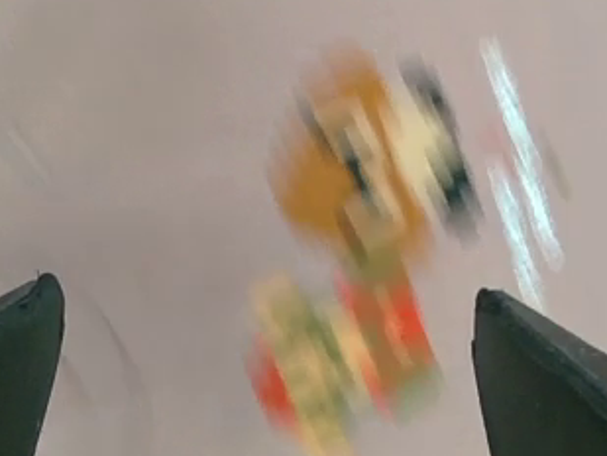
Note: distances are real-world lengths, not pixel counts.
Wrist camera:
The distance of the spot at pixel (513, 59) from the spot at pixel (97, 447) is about 11.5 in.
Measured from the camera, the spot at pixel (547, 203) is 17.5 in away.
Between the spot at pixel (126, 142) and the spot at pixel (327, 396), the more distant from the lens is the spot at pixel (327, 396).
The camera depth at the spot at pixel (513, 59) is 16.7 in.
